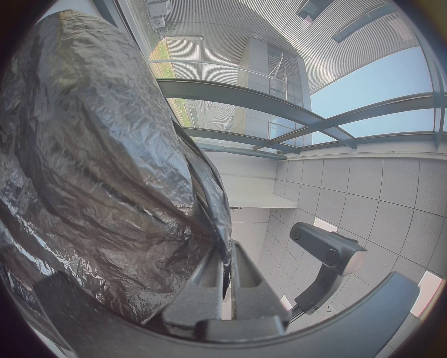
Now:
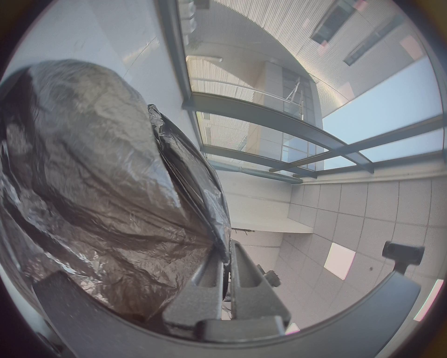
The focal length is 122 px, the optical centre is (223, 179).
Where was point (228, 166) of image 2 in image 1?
[214, 146]
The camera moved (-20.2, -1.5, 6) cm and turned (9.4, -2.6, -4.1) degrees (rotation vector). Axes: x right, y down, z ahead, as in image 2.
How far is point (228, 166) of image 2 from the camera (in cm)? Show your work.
Same point in image 1: (214, 146)
Lens distortion: small
Corrected for the turn = (214, 146) rotated by (-9.4, 2.6, 4.1) degrees = (221, 166)
Parallax in x = 221 - 228 = -7 px, too small to triangulate
Depth by eye ≈ 329.6 cm
